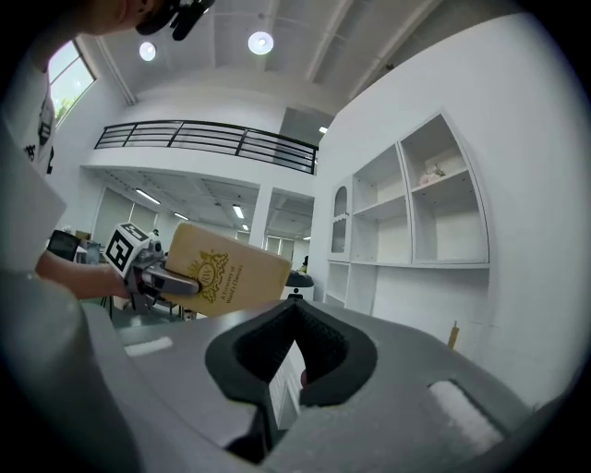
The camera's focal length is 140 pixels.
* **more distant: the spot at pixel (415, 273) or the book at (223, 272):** the spot at pixel (415, 273)
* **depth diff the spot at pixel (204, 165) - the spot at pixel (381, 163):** 4.0 feet
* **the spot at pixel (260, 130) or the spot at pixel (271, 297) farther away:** the spot at pixel (260, 130)
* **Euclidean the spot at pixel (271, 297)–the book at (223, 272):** 0.3 feet
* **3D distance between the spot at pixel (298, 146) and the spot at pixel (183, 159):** 7.4 feet
